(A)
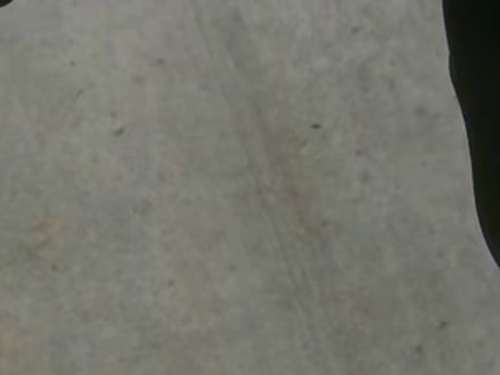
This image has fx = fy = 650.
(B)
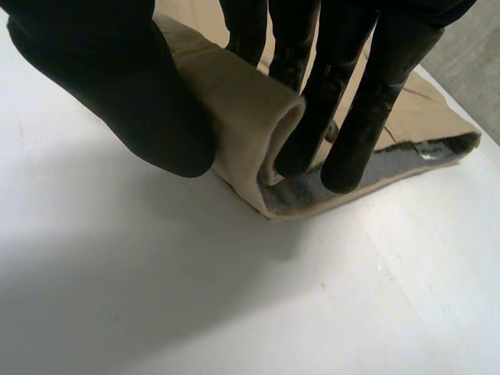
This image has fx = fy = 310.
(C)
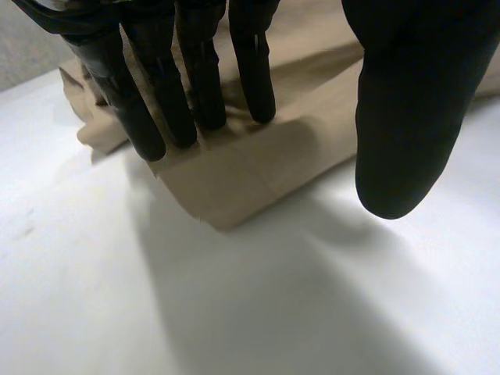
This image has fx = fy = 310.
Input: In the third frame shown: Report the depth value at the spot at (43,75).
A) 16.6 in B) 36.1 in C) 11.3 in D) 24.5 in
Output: D
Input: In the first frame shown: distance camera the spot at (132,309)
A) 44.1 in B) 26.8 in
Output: B
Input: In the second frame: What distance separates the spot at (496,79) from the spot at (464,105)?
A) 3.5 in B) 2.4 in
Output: B
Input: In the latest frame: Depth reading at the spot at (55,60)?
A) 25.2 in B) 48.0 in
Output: A
